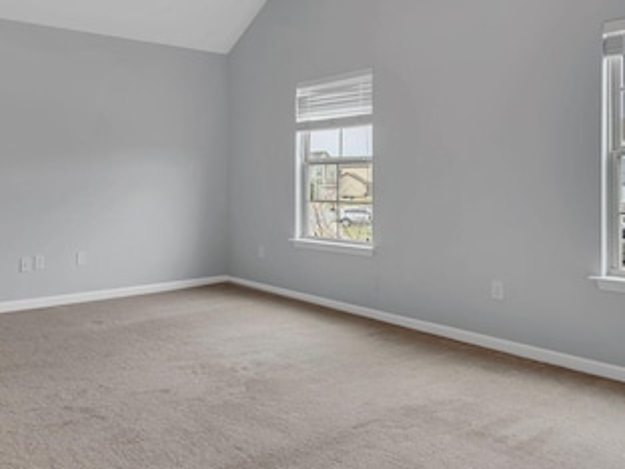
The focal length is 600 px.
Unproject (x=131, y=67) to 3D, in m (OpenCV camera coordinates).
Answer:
(-1.79, -1.65, 5.62)

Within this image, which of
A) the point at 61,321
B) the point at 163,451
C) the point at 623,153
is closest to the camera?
the point at 163,451

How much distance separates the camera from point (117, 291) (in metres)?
5.69

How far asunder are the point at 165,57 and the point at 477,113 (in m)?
3.15

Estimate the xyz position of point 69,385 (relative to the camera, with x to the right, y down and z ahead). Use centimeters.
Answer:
(-139, 86, 335)

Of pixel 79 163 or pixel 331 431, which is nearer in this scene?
pixel 331 431

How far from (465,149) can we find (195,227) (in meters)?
2.98

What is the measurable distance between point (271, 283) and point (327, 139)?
1.57 m

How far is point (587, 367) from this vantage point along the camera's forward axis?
4.06 meters

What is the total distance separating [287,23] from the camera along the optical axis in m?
5.71

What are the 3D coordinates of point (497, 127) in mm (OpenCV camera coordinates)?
(1224, -749, 4328)

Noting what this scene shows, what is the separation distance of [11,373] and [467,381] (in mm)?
2693

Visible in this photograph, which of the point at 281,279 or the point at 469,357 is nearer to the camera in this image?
the point at 469,357

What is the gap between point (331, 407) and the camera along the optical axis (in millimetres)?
3282

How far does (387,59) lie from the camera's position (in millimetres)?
4906

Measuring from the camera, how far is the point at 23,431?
2738mm

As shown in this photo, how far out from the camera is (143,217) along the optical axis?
5.85 meters

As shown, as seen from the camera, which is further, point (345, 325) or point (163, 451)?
point (345, 325)

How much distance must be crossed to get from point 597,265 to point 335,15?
9.38 ft

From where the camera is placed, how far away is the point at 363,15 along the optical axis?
5038 mm

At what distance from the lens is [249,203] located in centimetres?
632

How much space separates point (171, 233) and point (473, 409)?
3.65 metres

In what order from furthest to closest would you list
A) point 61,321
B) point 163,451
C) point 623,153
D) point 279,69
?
1. point 279,69
2. point 61,321
3. point 623,153
4. point 163,451
